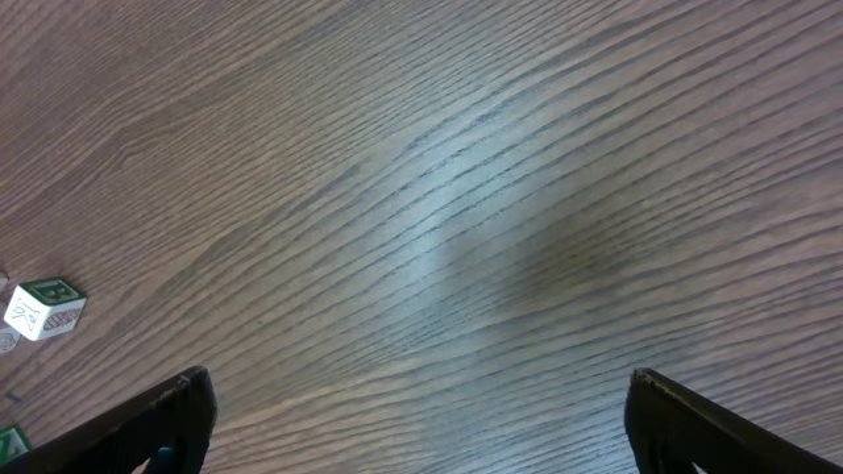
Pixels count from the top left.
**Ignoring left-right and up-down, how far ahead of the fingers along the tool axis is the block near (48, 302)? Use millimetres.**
174 millimetres

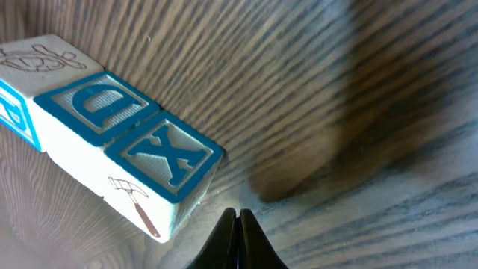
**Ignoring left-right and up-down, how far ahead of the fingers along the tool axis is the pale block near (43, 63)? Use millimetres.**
17 millimetres

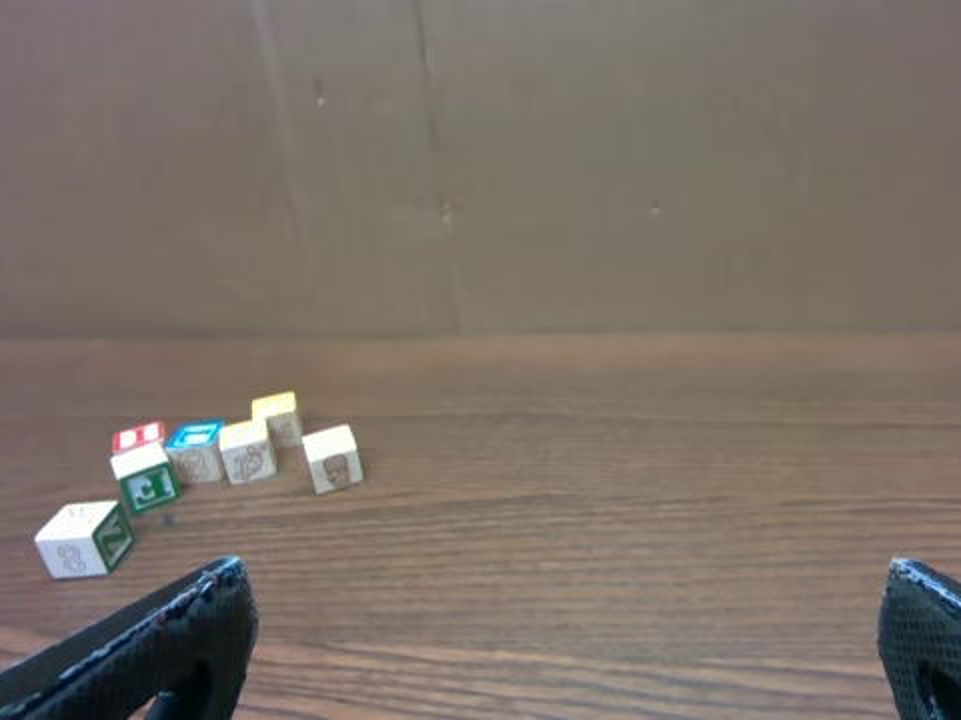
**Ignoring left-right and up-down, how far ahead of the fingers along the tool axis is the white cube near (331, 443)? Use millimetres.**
289 millimetres

